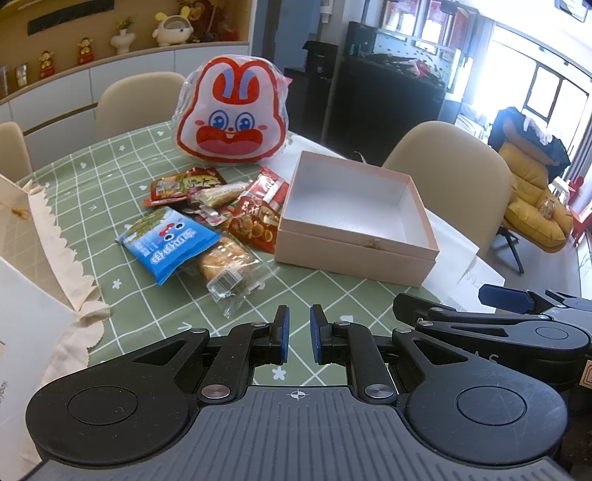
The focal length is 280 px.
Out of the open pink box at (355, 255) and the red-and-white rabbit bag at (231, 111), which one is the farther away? red-and-white rabbit bag
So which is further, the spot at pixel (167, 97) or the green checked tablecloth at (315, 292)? spot at pixel (167, 97)
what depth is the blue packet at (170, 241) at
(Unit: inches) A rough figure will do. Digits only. 12
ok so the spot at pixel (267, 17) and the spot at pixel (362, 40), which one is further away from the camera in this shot spot at pixel (267, 17)
